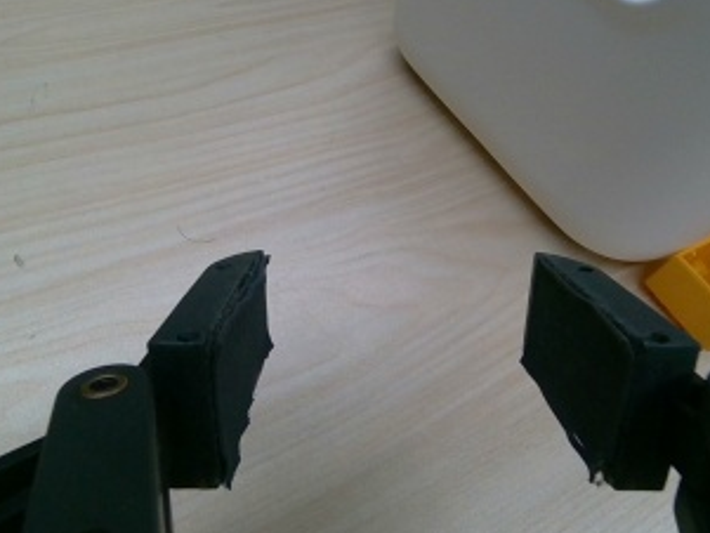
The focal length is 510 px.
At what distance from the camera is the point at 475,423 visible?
156mm

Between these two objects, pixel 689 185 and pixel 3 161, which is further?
pixel 3 161

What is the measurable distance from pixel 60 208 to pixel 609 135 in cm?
18.5

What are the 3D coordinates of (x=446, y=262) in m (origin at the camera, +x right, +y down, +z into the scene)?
(0.034, -0.001, 0.188)

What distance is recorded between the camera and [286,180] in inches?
7.85

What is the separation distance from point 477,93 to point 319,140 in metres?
0.066

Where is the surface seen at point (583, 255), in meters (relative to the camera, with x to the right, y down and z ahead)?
(0.089, -0.004, 0.199)

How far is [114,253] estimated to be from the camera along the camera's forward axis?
0.172 m

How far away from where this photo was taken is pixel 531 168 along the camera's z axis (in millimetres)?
192

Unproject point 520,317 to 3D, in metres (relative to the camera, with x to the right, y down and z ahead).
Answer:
(0.058, 0.018, 0.179)

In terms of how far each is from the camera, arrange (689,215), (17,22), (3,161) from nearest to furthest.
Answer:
(689,215) → (3,161) → (17,22)

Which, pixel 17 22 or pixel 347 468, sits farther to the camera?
pixel 17 22

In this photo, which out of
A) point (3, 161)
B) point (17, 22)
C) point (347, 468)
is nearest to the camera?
point (347, 468)

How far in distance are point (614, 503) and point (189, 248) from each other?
0.510ft

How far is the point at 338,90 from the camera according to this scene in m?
0.233

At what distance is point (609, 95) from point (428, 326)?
90 mm

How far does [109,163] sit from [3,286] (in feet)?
0.191

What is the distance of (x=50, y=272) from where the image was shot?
165 mm

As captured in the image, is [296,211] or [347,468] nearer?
[347,468]

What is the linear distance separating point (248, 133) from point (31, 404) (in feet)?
0.409

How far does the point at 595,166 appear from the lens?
0.167 metres

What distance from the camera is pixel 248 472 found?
0.140 metres

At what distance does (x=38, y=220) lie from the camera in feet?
0.574
